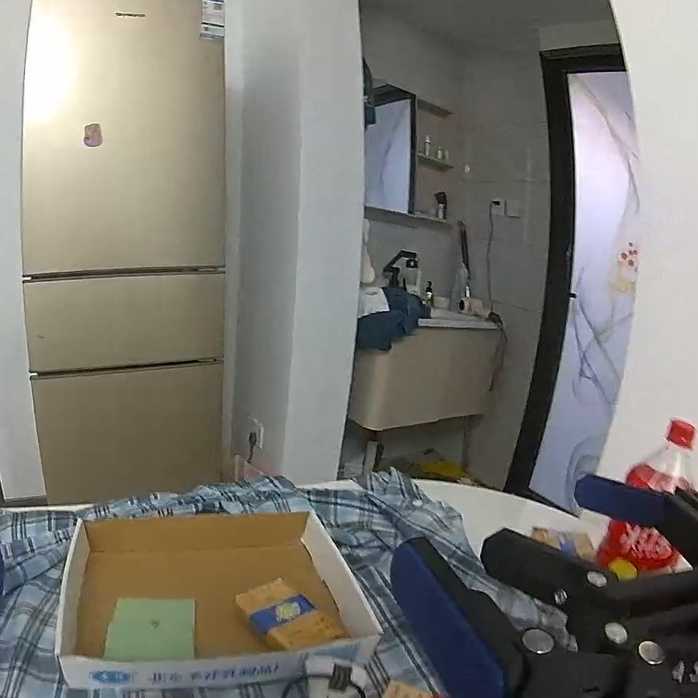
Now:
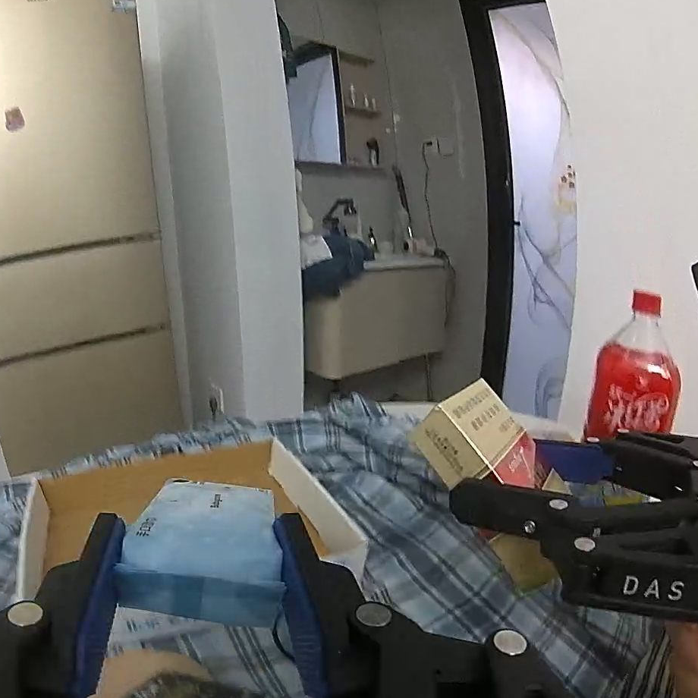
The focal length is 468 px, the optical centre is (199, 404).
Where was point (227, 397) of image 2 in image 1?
[267, 436]
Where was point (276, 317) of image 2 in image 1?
[326, 363]
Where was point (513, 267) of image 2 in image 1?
[563, 341]
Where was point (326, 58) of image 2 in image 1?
[404, 103]
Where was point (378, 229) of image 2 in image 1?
[437, 284]
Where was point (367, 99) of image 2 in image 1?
[441, 150]
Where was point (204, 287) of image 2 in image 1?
[259, 323]
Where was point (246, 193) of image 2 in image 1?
[313, 237]
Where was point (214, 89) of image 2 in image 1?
[293, 127]
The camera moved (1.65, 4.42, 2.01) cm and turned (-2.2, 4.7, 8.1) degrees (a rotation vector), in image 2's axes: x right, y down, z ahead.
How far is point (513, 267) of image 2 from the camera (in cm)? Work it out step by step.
Match in image 1: (563, 341)
Lens distortion: too large to triangulate
Estimated depth ≈ 162.2 cm
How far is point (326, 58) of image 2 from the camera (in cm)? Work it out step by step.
Match in image 1: (404, 103)
Lens distortion: too large to triangulate
Estimated depth ≈ 166.8 cm
